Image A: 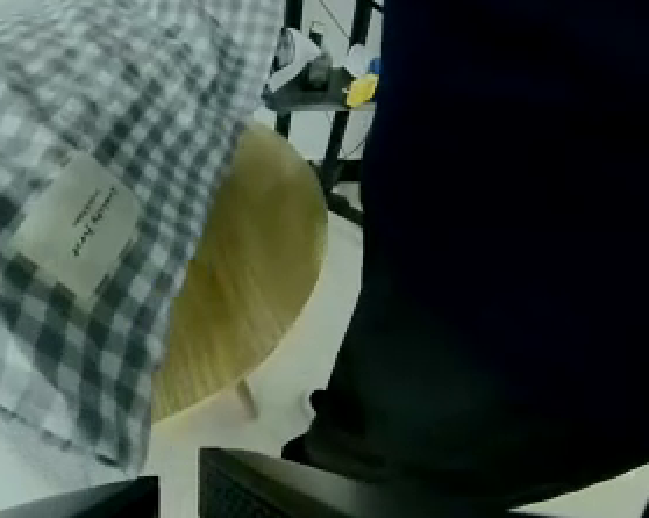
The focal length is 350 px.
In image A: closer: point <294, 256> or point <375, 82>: Point <294, 256>.
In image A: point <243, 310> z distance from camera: 28.9 cm.
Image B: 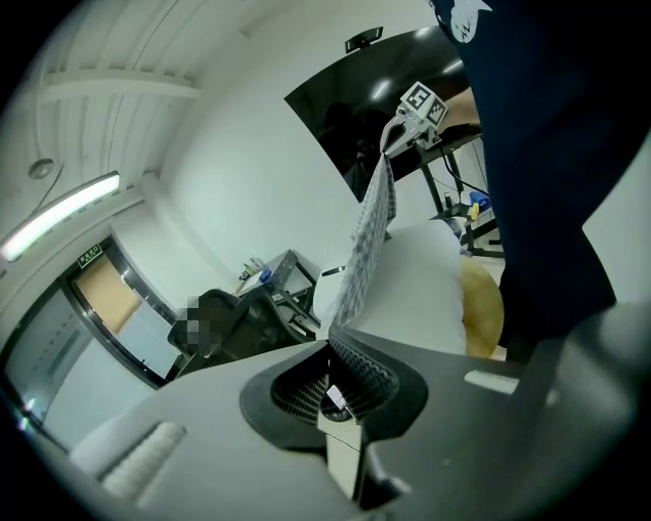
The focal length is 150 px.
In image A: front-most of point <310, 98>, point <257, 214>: Point <257, 214>.
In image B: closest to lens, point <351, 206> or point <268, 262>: Point <351, 206>.
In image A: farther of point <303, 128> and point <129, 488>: Point <303, 128>.
